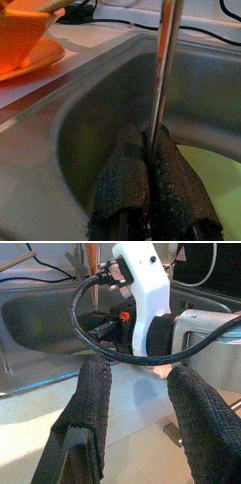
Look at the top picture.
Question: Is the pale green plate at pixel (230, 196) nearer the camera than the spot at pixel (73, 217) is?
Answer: no

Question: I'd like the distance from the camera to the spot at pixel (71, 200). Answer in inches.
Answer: around 4.3 in

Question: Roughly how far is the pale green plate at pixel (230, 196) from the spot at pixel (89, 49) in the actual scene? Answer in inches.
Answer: around 11.9 in

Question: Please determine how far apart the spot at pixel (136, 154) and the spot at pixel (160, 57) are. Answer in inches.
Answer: around 1.3 in

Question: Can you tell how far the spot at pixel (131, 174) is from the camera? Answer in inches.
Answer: around 2.5 in

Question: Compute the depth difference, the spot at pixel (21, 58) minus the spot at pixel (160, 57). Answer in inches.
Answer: around 4.8 in

